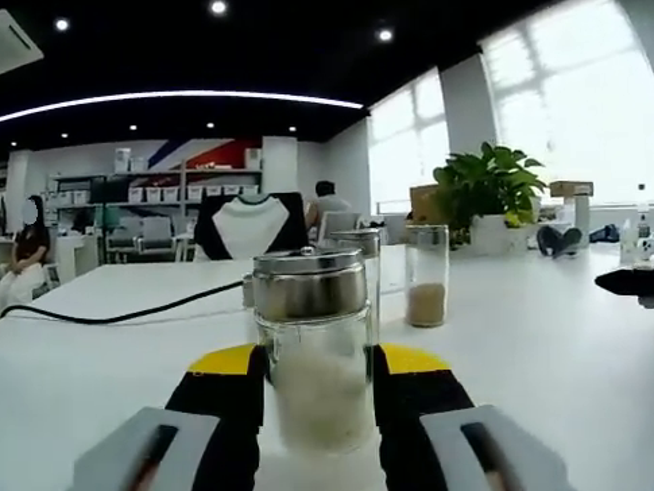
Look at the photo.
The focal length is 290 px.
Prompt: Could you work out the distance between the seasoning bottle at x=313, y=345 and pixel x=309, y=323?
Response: 0.8 centimeters.

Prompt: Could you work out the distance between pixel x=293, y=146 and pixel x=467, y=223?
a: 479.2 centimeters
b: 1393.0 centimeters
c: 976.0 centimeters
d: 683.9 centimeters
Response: a

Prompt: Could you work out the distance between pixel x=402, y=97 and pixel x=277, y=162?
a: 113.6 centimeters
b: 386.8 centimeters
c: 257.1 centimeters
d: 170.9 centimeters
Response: c

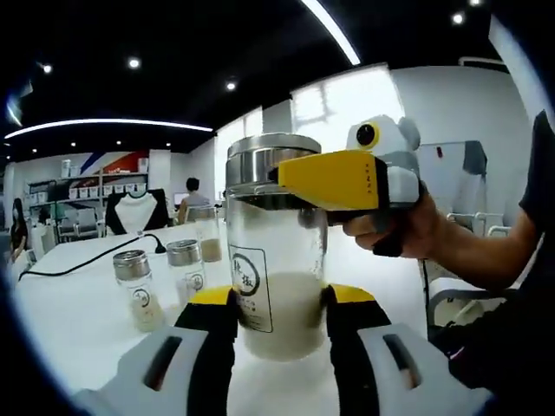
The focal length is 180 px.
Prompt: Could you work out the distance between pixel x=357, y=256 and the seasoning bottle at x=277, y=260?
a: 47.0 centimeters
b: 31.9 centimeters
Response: b

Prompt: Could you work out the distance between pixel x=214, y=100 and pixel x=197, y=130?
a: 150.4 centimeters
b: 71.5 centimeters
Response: a

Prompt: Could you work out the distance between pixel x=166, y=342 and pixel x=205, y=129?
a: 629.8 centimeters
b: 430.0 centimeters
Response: b

